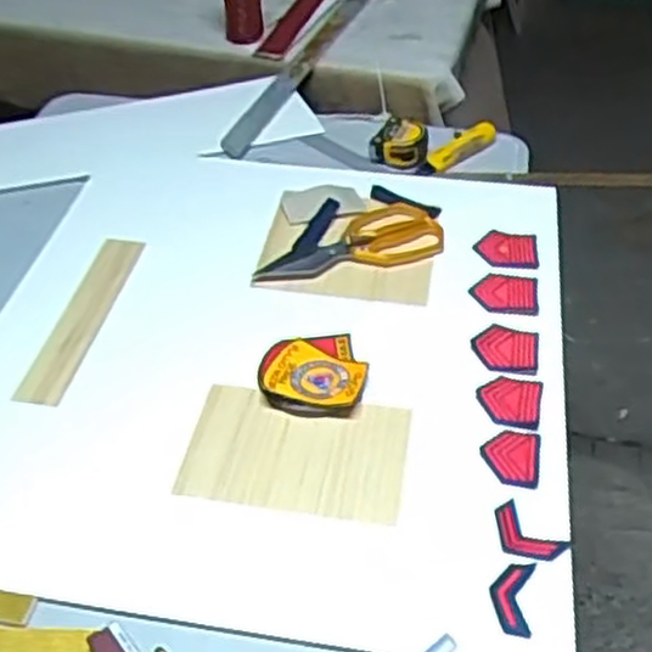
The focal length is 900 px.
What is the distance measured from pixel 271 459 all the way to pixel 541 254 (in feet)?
1.369

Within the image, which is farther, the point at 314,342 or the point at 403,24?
the point at 403,24

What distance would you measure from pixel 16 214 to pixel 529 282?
642 millimetres

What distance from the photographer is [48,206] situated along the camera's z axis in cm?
115.8

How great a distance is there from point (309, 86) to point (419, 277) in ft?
1.547

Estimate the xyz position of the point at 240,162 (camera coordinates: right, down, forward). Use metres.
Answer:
(-0.113, -0.215, 1.187)

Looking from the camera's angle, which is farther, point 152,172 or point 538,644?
point 152,172

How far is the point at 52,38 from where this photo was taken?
1502 millimetres

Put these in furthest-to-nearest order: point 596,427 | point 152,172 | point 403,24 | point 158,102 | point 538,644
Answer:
point 596,427 > point 403,24 > point 158,102 > point 152,172 > point 538,644

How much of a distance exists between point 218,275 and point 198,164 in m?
0.154

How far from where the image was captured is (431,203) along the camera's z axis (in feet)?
3.620

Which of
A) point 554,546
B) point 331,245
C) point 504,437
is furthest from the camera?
point 331,245

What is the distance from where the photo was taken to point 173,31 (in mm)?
1481

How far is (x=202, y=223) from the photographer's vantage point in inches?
47.73

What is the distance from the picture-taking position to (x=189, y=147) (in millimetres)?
1209

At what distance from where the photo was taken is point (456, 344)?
91.7 centimetres

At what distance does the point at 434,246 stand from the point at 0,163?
1.917ft

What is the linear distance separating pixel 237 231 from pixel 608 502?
893 millimetres

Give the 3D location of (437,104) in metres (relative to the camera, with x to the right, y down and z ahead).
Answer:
(0.176, -0.350, 1.431)

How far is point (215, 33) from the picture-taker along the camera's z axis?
1511mm

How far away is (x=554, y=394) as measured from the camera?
86.0cm

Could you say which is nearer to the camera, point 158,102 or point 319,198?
point 319,198

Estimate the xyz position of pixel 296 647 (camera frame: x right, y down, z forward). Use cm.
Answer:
(-2.2, 23.9, 66.8)
